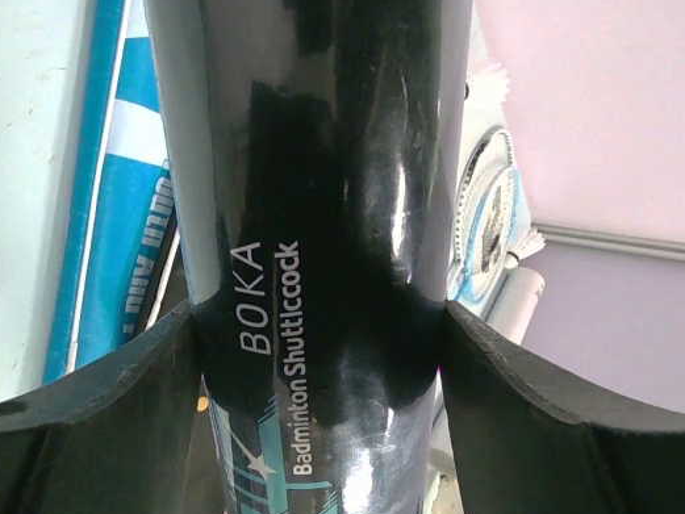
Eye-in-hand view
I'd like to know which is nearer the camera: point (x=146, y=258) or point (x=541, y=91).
point (x=146, y=258)
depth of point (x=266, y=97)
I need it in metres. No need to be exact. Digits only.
0.09
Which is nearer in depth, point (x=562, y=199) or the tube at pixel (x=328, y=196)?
tube at pixel (x=328, y=196)
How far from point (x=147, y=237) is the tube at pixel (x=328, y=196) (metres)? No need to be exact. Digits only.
0.21
